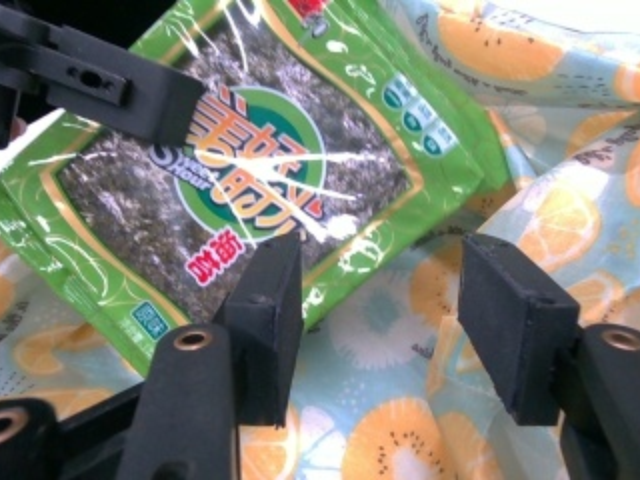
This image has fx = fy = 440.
How far does the spot at (x=533, y=39) lie from the point of view of this shot? Give it in inches.
5.2

Tell me which of the spot at (x=53, y=377) and the spot at (x=207, y=259) sits nearer to the lens.
spot at (x=207, y=259)

how far away is the spot at (x=207, y=259) from the spot at (x=575, y=67)
Give it in inches.
5.1

What depth would a depth sensor at the camera report for the spot at (x=505, y=265)? Give it in inches.
3.1

Which is the far one, the spot at (x=45, y=249) or the spot at (x=575, y=67)?
spot at (x=45, y=249)

distance camera the spot at (x=325, y=193)
Give it in inches.
5.7

